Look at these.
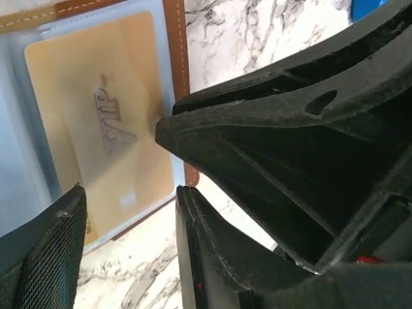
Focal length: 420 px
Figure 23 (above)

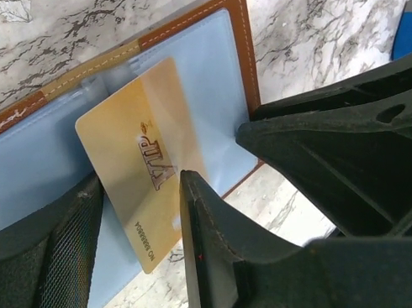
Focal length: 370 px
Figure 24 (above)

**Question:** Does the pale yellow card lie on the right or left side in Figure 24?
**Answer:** left

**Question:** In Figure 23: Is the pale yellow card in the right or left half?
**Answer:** left

